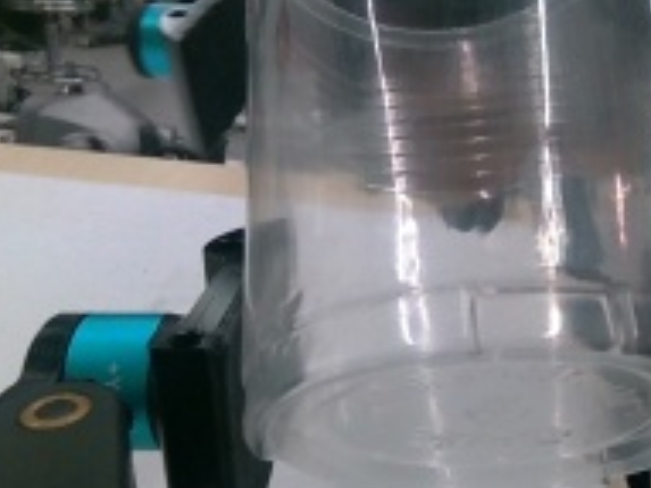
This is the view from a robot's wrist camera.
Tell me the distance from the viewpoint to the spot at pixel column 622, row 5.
~8.2 cm

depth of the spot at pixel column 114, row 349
~9.0 cm

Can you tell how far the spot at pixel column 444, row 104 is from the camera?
~7.9 cm

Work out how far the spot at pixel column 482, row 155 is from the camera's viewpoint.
~7.6 cm

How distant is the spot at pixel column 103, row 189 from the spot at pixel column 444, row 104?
~50.8 cm

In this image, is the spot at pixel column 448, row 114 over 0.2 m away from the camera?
No

